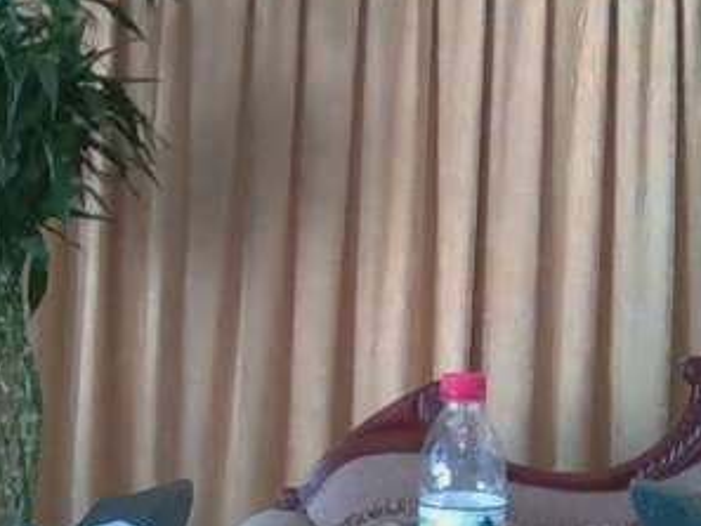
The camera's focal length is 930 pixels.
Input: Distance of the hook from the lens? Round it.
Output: There isn't a hook in this view.
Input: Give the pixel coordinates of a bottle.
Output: (459, 480)
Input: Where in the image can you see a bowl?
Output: No bowl in view, so I can't say.
